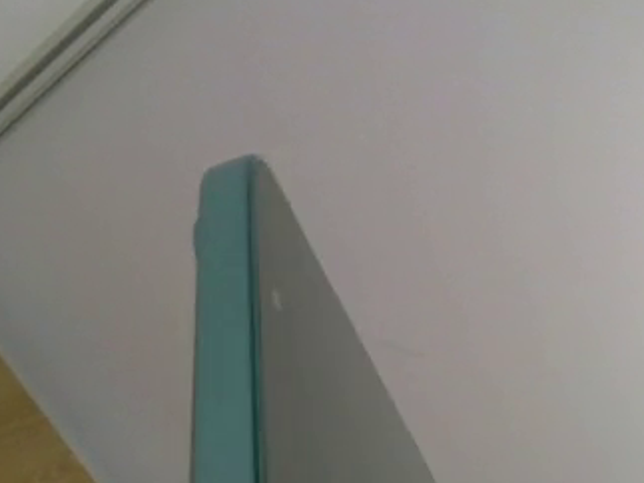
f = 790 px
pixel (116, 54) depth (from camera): 79.8 cm
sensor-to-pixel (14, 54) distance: 77.8 cm
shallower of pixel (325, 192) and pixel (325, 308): Pixel (325, 308)
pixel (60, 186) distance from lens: 82.1 cm
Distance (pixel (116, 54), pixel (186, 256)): 20.3 cm
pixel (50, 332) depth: 83.2 cm
